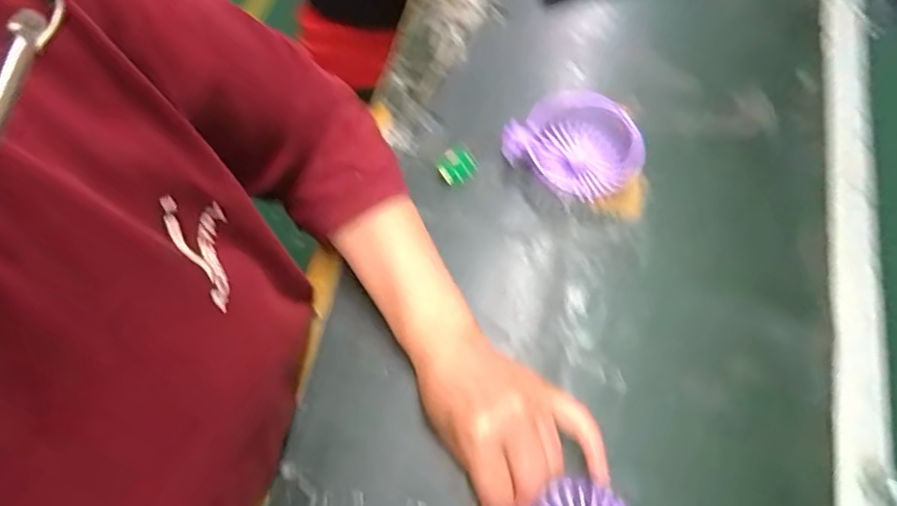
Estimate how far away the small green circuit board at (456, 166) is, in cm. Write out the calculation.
Opposite edges: (440, 176), (472, 155)
Real span ≈ 3.3 cm
Apparent span = sqrt((472 - 440)^2 + (176 - 155)^2) = 38 px
Focal length ≈ 560 px
Distance = focal length * real span / apparent span = 560 * 3.3 / 38 = 48.6 cm
